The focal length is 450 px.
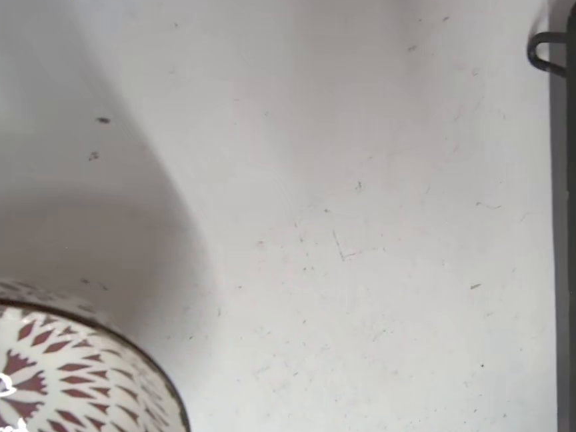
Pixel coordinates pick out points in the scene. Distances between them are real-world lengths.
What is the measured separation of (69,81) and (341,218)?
0.115 metres

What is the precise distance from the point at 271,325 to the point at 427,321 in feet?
0.330

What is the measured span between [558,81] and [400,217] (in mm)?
109

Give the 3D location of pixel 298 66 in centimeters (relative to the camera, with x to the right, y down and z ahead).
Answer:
(0.4, -5.1, 17.2)

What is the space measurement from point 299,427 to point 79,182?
16.3 centimetres

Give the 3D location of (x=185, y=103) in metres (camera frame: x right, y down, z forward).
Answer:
(-0.034, -0.036, 0.160)

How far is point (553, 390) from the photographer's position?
1.147ft

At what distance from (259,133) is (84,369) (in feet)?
0.329

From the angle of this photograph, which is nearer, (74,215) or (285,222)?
(74,215)

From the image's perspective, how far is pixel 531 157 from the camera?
9.60 inches

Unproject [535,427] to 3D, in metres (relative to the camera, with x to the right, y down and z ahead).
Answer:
(0.210, 0.168, 0.358)

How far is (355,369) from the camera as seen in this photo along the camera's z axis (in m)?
0.241

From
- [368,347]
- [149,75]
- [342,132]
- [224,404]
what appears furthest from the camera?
[368,347]

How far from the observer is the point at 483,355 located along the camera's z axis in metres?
0.289

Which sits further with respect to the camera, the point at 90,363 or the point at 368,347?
the point at 368,347

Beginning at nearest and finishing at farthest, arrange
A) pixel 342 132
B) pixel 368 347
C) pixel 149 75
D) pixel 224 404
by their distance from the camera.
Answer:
pixel 149 75, pixel 342 132, pixel 224 404, pixel 368 347

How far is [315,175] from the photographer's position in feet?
0.624

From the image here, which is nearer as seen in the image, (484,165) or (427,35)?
(427,35)

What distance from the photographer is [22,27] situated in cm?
13.5

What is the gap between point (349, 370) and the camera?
0.239 m

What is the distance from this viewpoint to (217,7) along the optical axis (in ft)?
0.506

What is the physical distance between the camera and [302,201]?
19.2 centimetres

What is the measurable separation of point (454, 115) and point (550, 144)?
0.252 feet
